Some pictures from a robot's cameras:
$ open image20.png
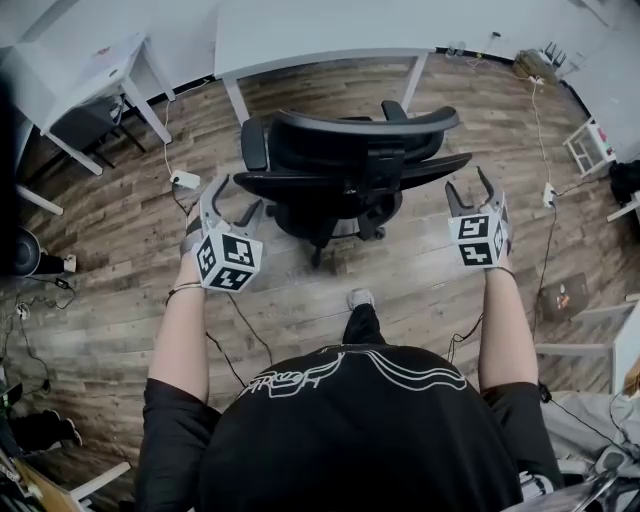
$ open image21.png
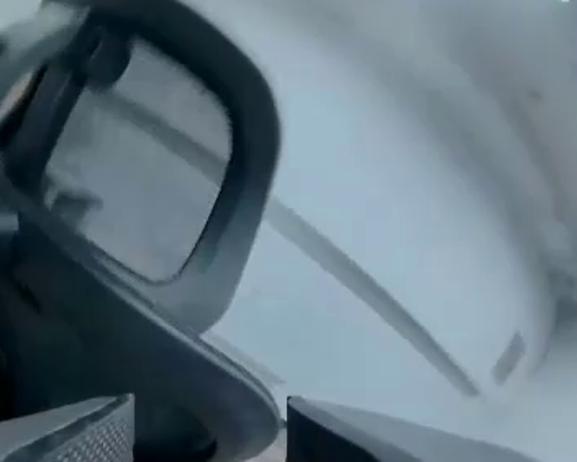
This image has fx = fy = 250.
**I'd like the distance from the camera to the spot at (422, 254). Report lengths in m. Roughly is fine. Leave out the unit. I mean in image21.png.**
1.9

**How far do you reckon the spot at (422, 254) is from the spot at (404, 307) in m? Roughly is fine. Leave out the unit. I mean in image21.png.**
0.4

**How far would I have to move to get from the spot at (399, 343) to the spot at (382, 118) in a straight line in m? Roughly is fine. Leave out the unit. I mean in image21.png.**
1.7

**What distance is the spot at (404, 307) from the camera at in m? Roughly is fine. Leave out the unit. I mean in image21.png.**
1.8

